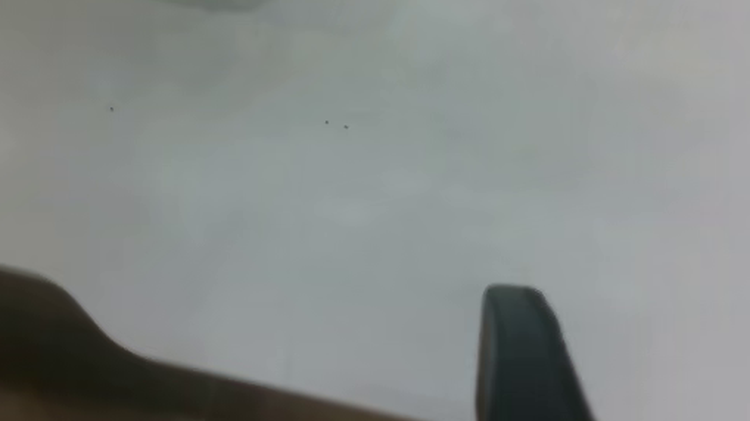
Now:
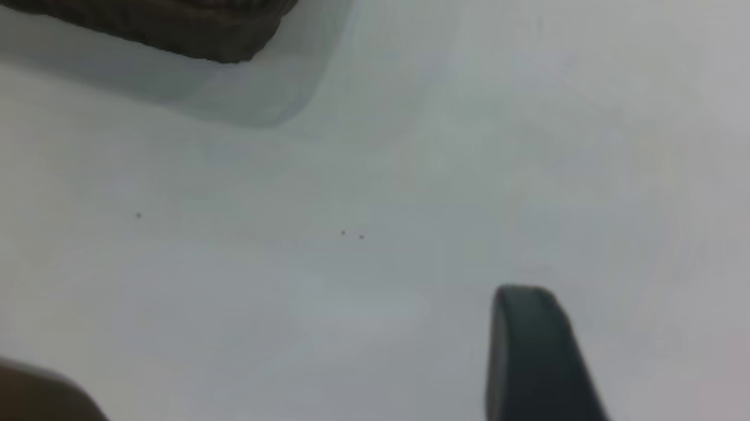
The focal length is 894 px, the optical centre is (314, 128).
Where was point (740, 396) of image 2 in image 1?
[730, 277]
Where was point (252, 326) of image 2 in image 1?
[235, 220]
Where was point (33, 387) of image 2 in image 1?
[13, 288]
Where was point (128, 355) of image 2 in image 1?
[109, 253]
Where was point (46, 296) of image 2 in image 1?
[20, 195]
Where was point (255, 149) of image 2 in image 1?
[231, 34]
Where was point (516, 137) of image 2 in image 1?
[507, 14]
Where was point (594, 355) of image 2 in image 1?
[583, 240]
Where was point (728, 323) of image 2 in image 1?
[721, 203]
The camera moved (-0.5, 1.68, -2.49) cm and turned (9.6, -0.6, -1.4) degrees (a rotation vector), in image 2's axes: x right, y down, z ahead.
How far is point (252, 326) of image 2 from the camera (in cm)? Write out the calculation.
Same point in image 1: (235, 220)
Lens distortion: small
With the camera's turn undone = (235, 220) rotated by (-9.6, 0.6, 1.4) degrees = (238, 373)
Parallax in y = 373 - 326 = 47 px
Pixels from centre = 373 - 128 = 245 px
Depth = (focal length · move down - pixels from centre · move ahead) / parallax = (894 · 1.68 - 245 · (-2.49)) / 47 = (1501.92 - (-610.05)) / 47 = 2111.97 / 47 = 44.9 cm
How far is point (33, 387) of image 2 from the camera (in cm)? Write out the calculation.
Same point in image 1: (13, 288)
Lens distortion: small
With the camera's turn undone = (13, 288) rotated by (-9.6, 0.6, 1.4) degrees = (4, 440)
Parallax in y = 440 - 387 = 53 px
Pixels from centre = 440 - 128 = 312 px
Depth = (focal length · move down - pixels from centre · move ahead) / parallax = (894 · 1.68 - 312 · (-2.49)) / 53 = (1501.92 - (-776.88)) / 53 = 2278.8 / 53 = 43.0 cm
